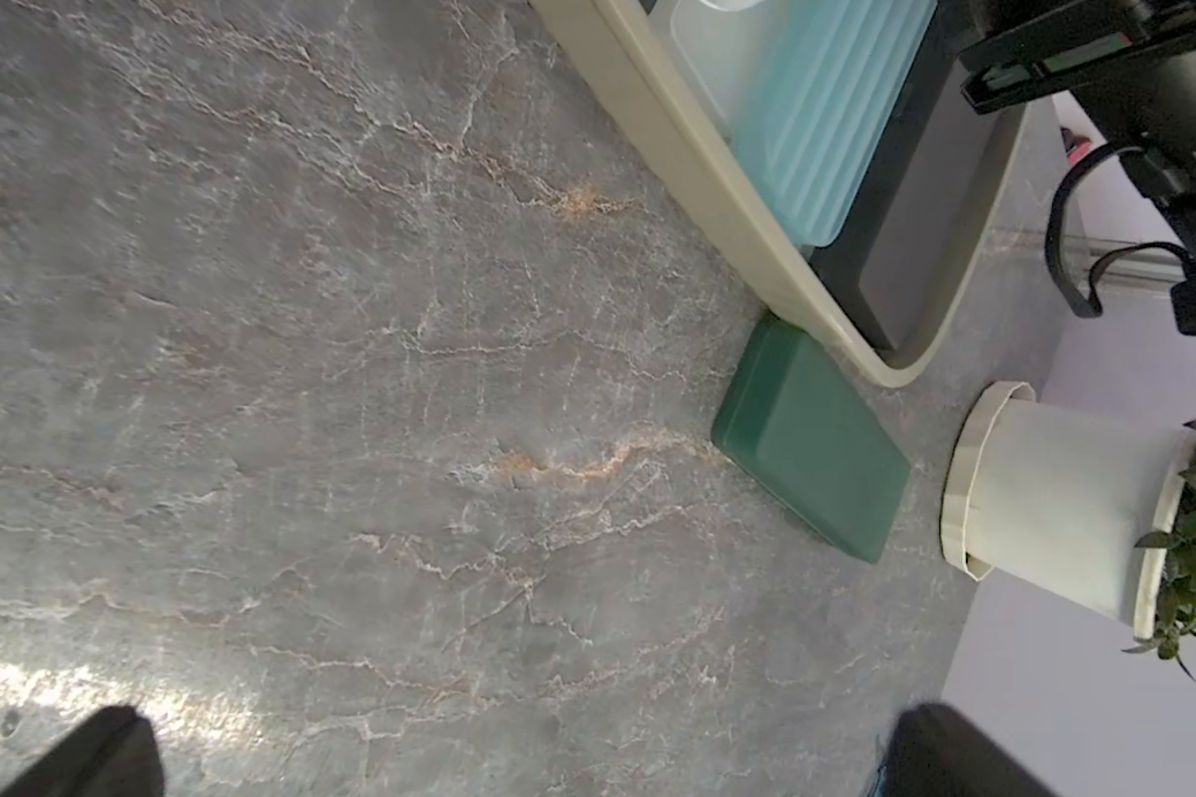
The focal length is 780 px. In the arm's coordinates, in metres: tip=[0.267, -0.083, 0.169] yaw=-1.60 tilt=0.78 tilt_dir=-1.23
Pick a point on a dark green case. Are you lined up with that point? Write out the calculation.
Dark green case: at (802, 435)
Where the gripper would land if lowered straight down: (113, 412)
Error right in the picture ≈ 0.312 m
Error up in the picture ≈ -0.077 m
Picture right, in the arm's axes = (cos(yaw), sin(yaw)) = (cos(-1.60), sin(-1.60)) = (-0.029, -1.000)
Picture up, in the arm's axes = (-sin(yaw), cos(yaw)) = (1.000, -0.029)
Move = error right × picture right + error up × picture up = 0.312 × (-0.029, -1.000) + (-0.077) × (1.000, -0.029) = (-0.086, -0.310) m
Goal = tip + move = (0.267, -0.083) + (-0.086, -0.310) = (0.181, -0.393) m
Distance to move = √((-0.086)² + (-0.310)²) = 0.322 m
Lined up (within 0.02 m)? 0.322 ≥ 0.02, so no
